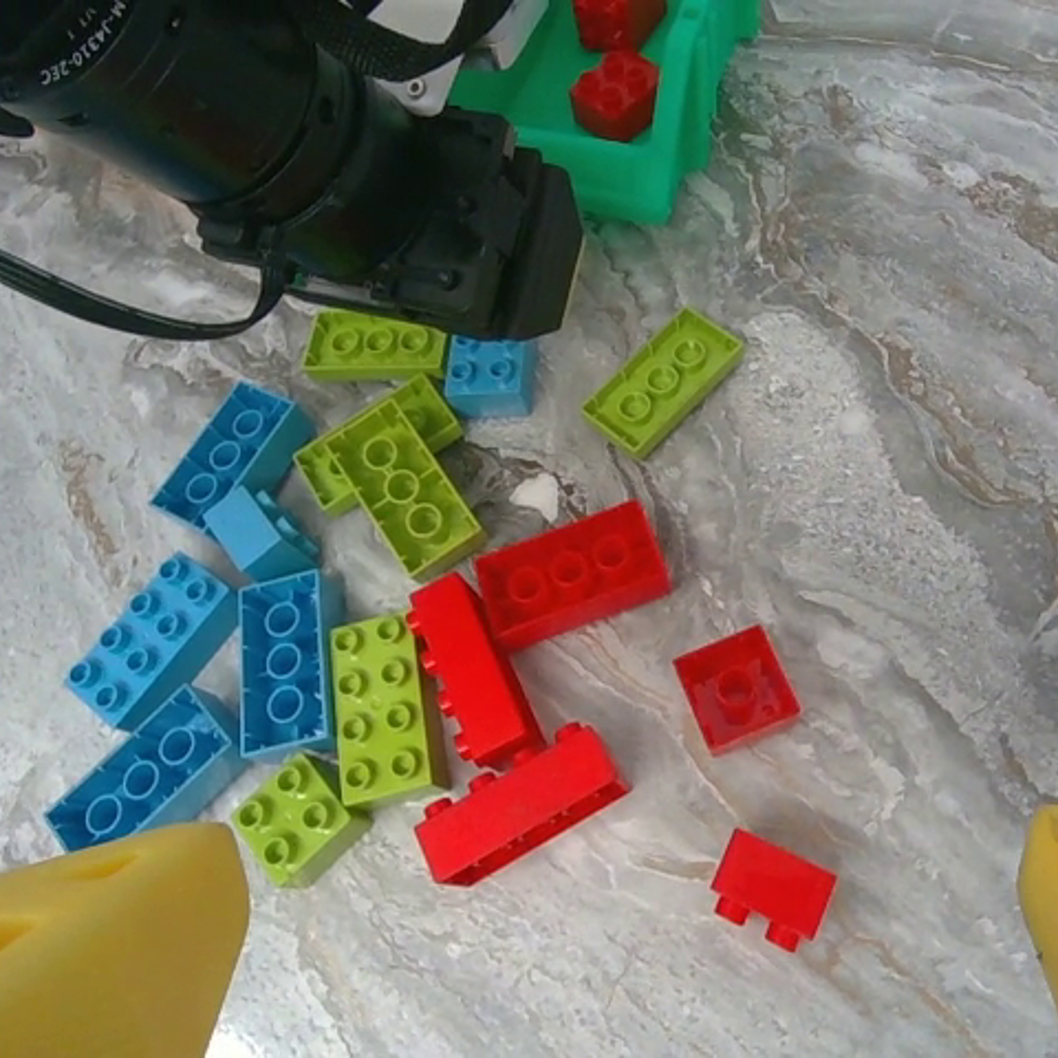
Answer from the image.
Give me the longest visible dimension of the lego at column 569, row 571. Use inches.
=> 2.6 in
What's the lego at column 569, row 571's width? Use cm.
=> 3.6 cm
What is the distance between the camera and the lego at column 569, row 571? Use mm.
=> 308 mm
